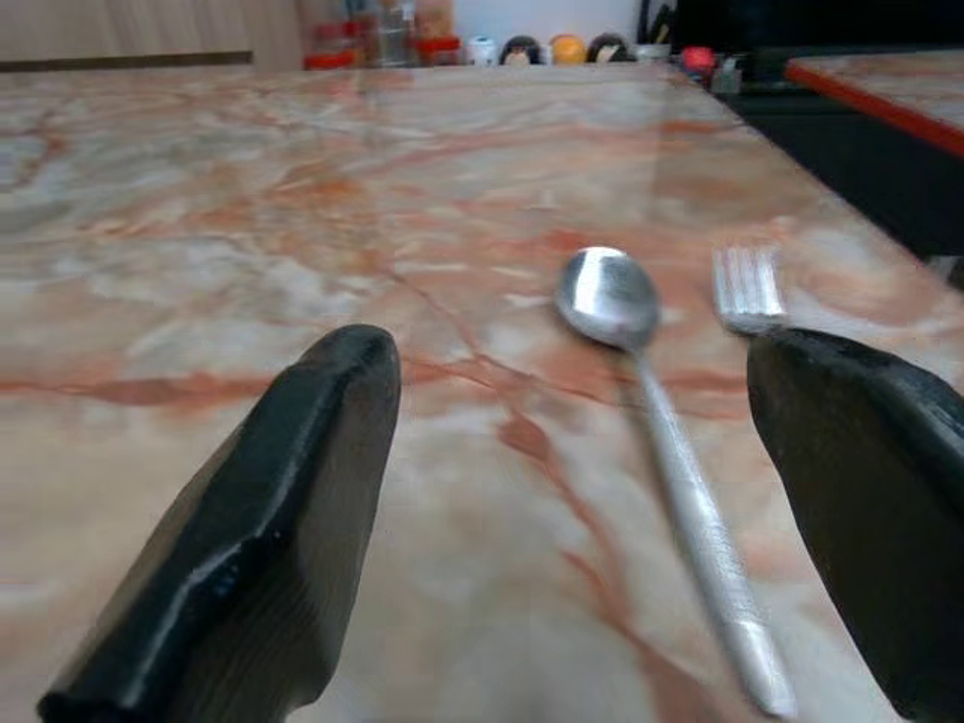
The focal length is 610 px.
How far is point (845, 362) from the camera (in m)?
0.075
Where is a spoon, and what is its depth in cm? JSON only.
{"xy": [665, 436], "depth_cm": 17.3}
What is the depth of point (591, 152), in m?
0.426
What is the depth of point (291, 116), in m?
0.564
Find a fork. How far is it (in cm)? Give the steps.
Position in the image: (746, 286)
Edges: (715, 295), (779, 285)
Size in the image = √((779 − 715)² + (295 − 285)²) = 65 px
True size ≈ 2.7 cm
Distance from the camera = focal length × true size ÷ size in the image = 610 × 2.7 ÷ 65 = 25.3 cm
